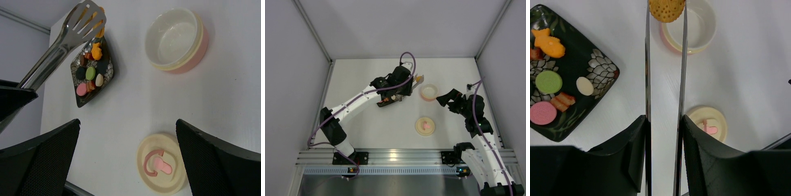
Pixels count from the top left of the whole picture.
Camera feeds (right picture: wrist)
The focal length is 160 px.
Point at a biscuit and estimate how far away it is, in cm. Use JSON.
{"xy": [666, 10], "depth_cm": 20.7}
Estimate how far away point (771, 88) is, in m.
0.425
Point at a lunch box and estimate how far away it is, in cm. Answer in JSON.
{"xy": [697, 24], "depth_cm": 35.3}
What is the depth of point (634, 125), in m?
0.116
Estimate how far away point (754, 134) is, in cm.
42.4
